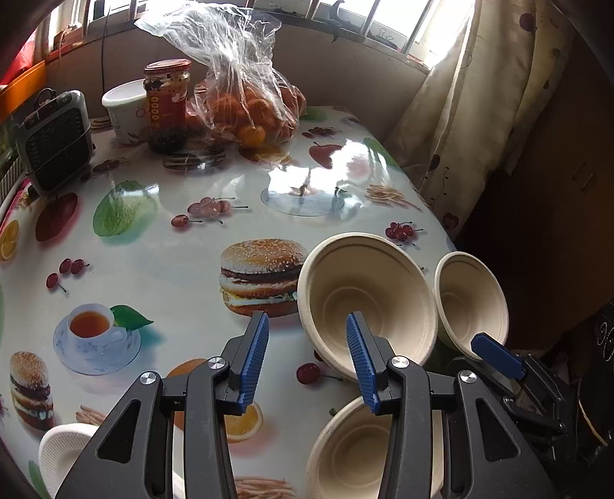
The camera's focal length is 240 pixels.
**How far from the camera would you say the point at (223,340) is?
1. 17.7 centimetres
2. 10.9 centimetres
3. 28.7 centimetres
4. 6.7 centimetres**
1.

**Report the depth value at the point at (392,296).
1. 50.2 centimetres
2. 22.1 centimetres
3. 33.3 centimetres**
2.

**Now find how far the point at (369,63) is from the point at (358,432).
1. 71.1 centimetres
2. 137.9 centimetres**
1.

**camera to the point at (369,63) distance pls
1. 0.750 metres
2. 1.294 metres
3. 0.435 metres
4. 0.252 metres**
3.

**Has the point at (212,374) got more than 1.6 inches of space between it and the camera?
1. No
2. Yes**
2.

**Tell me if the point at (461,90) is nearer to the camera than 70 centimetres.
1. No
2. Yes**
2.

